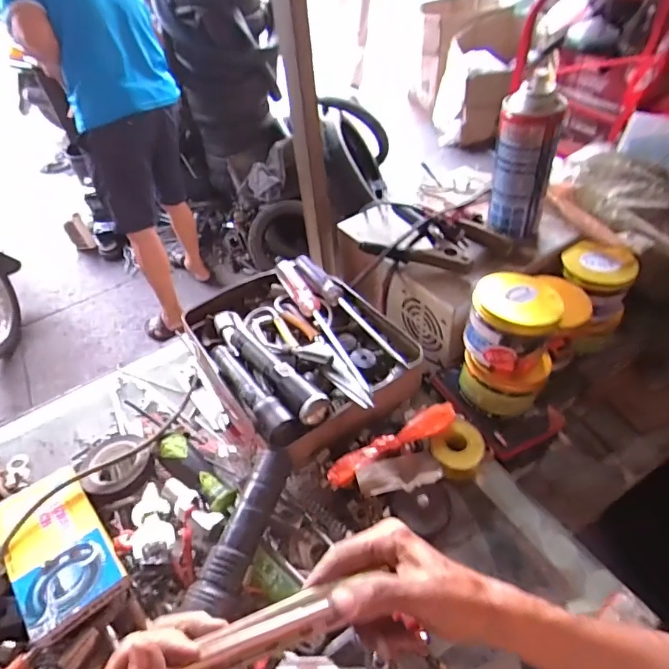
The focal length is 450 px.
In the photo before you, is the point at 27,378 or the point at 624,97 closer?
the point at 624,97

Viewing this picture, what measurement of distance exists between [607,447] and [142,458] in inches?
21.82

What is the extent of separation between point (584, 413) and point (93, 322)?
2073 millimetres

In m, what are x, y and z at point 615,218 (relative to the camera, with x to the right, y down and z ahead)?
(0.381, -0.158, 0.612)

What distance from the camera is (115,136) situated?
1.469 m

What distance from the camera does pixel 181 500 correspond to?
1.372 feet

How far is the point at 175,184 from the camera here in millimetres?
1846

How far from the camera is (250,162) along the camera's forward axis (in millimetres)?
2193

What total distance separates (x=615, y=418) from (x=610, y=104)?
2.397ft

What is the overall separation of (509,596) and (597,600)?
13.3 cm

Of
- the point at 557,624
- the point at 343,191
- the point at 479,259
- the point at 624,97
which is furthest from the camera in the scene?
the point at 343,191

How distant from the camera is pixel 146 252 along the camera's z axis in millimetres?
1754

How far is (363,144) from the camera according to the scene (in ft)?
8.408

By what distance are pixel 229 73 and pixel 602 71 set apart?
1685 mm

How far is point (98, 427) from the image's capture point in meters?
0.527

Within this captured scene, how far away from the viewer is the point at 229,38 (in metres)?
1.969

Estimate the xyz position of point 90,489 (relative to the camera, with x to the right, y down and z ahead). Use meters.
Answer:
(-0.232, 0.147, 0.430)

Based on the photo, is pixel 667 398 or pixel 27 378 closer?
pixel 667 398

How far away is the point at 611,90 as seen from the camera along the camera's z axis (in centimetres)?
94.0

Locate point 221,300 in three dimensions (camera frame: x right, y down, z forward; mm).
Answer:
(-144, -44, 577)

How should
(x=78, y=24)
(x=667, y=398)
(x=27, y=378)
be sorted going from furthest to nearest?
1. (x=27, y=378)
2. (x=78, y=24)
3. (x=667, y=398)

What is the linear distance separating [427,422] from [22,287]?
241.0cm

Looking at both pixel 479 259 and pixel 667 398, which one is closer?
pixel 479 259
